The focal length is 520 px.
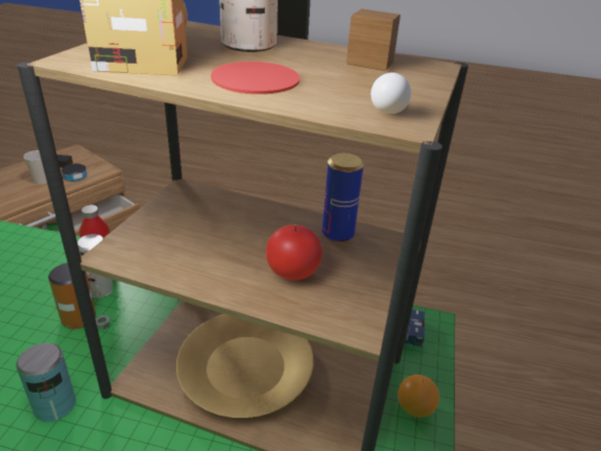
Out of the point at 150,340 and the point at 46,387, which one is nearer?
the point at 46,387

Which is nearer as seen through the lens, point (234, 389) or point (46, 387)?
point (46, 387)

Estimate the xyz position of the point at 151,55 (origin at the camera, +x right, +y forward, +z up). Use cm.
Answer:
(-16.3, 56.8, 18.6)

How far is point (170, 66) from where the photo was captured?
0.574 meters

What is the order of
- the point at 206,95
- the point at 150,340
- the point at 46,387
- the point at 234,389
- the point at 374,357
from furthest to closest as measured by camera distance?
1. the point at 150,340
2. the point at 234,389
3. the point at 46,387
4. the point at 374,357
5. the point at 206,95

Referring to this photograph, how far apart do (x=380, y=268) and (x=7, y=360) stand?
707 mm

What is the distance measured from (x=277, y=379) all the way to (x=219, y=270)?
295 mm

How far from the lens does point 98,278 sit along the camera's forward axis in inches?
42.29

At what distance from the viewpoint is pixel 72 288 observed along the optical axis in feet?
3.197

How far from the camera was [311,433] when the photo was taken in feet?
2.806

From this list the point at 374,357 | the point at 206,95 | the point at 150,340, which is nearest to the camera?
the point at 206,95

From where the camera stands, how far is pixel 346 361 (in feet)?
3.224

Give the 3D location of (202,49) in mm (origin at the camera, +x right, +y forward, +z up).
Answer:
(-126, 669, 228)

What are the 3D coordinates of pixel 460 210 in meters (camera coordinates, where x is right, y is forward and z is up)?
(0.843, 2.701, 0.079)

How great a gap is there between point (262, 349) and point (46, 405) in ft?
1.214

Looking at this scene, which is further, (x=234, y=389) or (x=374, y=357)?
(x=234, y=389)

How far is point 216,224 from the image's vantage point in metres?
0.839

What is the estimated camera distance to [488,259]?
236.2cm

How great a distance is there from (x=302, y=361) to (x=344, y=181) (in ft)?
1.256

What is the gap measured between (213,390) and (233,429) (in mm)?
81

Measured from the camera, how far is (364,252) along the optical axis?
799 mm

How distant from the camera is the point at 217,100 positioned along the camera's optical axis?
527mm

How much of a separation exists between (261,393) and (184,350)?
0.166m
